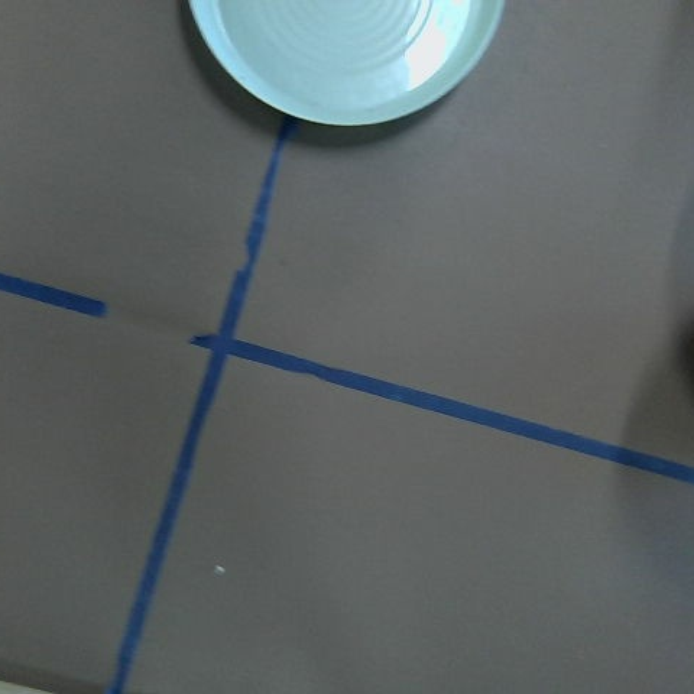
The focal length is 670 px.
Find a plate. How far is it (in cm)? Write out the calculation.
Location: (330, 61)
Endpoints: (220, 62), (476, 62)
Apparent size = 476 - 220 = 256 px
Physical size ≈ 14.9 cm
Distance = focal length * physical size / apparent size = 670 * 14.9 / 256 = 39.0 cm
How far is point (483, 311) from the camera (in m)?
0.408
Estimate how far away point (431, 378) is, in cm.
40.7
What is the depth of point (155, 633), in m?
0.398
